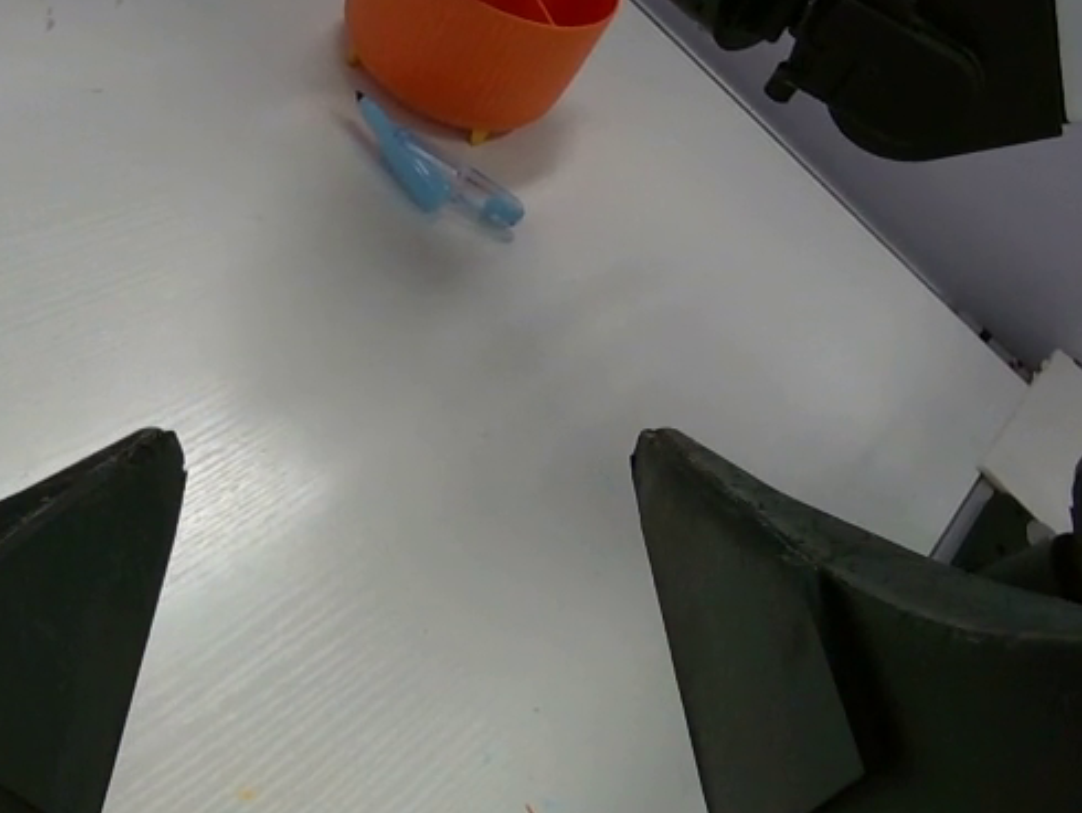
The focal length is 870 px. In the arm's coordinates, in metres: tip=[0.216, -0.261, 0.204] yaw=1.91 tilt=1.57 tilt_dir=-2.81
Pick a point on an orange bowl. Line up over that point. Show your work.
Orange bowl: pixel (486, 54)
Where the gripper would land: (219, 734)
Error right in the image ≈ 0.076 m
Error up in the image ≈ 0.325 m
Image right, in the arm's axes = (cos(yaw), sin(yaw)) = (cos(1.91), sin(1.91)) = (-0.333, 0.943)
Image up, in the arm's axes = (-sin(yaw), cos(yaw)) = (-0.943, -0.333)
Move = error right × image right + error up × image up = 0.076 × (-0.333, 0.943) + 0.325 × (-0.943, -0.333) = (-0.332, -0.037) m
Target = tip + move = (0.216, -0.261) + (-0.332, -0.037) = (-0.116, -0.298) m
Length of the move = √((-0.332)² + (-0.037)²) = 0.334 m
Lined up before the move (within 0.02 m)? 0.334 ≥ 0.02, so no
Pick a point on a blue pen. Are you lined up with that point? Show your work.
Blue pen: pixel (436, 177)
Where the gripper would land: (219, 734)
Error right in the image ≈ 0.068 m
Error up in the image ≈ 0.282 m
Image right, in the arm's axes = (cos(yaw), sin(yaw)) = (cos(1.91), sin(1.91)) = (-0.333, 0.943)
Image up, in the arm's axes = (-sin(yaw), cos(yaw)) = (-0.943, -0.333)
Move = error right × image right + error up × image up = 0.068 × (-0.333, 0.943) + 0.282 × (-0.943, -0.333) = (-0.289, -0.030) m
Target = tip + move = (0.216, -0.261) + (-0.289, -0.030) = (-0.073, -0.291) m
Length of the move = √((-0.289)² + (-0.030)²) = 0.291 m
Lined up (within 0.02 m)? 0.291 ≥ 0.02, so no
